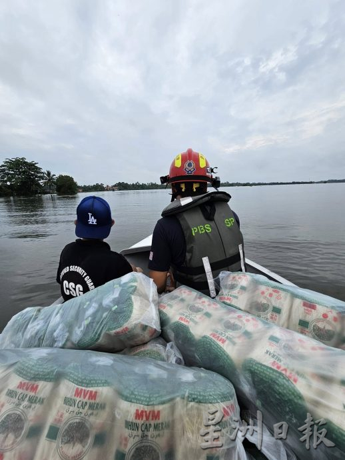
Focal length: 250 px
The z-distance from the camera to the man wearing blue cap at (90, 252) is 119 cm.
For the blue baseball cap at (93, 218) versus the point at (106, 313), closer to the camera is the point at (106, 313).
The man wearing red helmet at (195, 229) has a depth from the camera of 122 cm.
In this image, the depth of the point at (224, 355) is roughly 78 cm.
